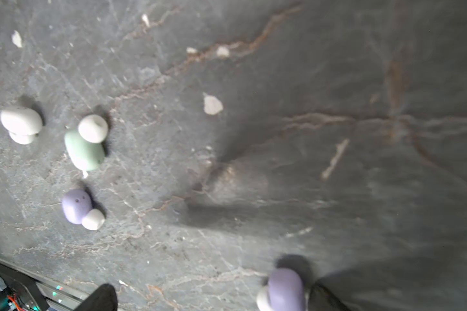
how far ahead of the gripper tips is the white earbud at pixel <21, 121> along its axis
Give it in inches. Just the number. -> 2.3
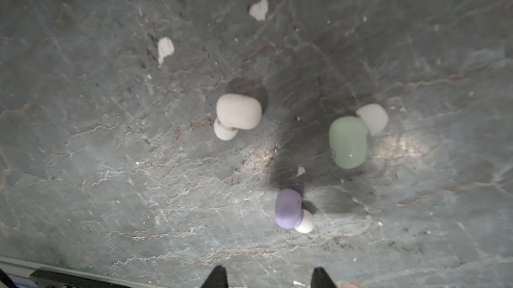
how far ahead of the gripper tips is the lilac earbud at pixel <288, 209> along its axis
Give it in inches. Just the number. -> 1.0
